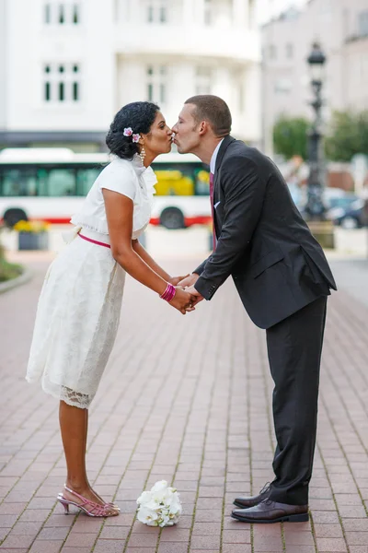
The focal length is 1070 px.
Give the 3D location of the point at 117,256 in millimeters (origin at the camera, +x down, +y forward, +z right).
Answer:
(-86, 4637, -289)

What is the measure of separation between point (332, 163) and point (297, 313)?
7344 cm

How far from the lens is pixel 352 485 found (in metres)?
5.37

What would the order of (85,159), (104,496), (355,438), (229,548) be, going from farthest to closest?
(85,159) > (355,438) > (104,496) > (229,548)

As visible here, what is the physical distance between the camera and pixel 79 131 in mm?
47000

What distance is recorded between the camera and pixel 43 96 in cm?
4750

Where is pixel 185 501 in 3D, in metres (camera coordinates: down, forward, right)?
(1.07, 5.08, 0.01)

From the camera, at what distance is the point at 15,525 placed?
470 centimetres

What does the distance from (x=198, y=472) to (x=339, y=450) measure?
973 mm

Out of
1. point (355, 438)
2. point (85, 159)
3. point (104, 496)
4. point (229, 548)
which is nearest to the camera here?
point (229, 548)

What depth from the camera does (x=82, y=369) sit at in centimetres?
477

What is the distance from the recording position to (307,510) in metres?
4.75

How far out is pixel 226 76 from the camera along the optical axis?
50.7 m

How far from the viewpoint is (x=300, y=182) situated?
49062 millimetres

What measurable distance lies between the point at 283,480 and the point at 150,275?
3.55ft

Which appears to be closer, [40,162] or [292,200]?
[292,200]

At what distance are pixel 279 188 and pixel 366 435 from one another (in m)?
2.52

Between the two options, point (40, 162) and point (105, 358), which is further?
point (40, 162)

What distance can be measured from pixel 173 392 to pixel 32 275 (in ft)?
40.0

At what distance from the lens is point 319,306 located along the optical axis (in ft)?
15.3

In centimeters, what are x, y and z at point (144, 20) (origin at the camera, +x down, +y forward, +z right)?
(-1161, 4859, -178)

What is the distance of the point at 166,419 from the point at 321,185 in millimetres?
19968
